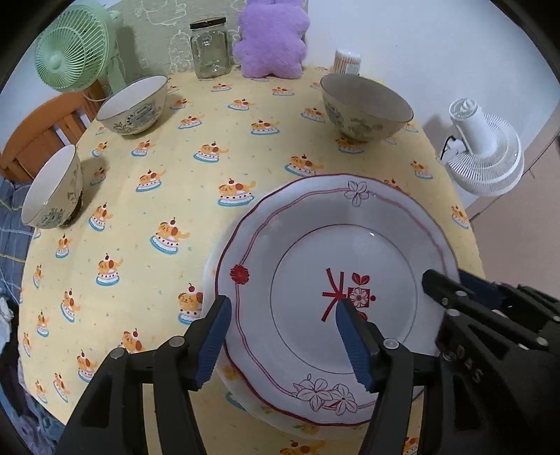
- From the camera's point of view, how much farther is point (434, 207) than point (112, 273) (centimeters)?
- About 5.5 centimetres.
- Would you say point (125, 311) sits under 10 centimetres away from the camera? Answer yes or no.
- No.
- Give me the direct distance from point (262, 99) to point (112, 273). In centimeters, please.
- About 32.8 centimetres.
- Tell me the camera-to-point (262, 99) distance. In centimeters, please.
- About 29.3 centimetres.
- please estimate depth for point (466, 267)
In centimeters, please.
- About 19.6 centimetres.
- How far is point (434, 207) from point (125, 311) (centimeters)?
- About 37.3 centimetres.
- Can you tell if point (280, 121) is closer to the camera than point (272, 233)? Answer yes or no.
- No.
